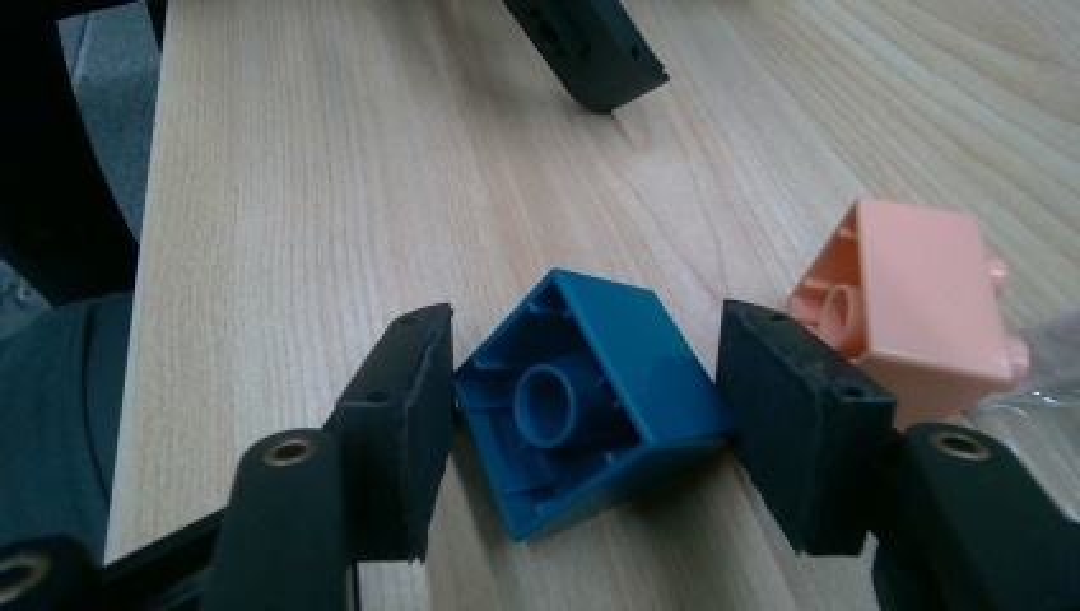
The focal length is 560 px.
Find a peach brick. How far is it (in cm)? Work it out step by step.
Position in the image: (913, 299)
Endpoints: (841, 224), (1001, 391)
Apparent span = sqrt((1001 - 841)^2 + (391 - 224)^2) = 231 px
Real span: about 3.5 cm
Distance from the camera = focal length * real span / apparent span = 560 * 3.5 / 231 = 8.5 cm
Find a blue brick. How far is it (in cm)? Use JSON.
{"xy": [592, 403], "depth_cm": 7.9}
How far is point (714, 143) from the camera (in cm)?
14.7
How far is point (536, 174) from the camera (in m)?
0.141
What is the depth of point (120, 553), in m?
0.096
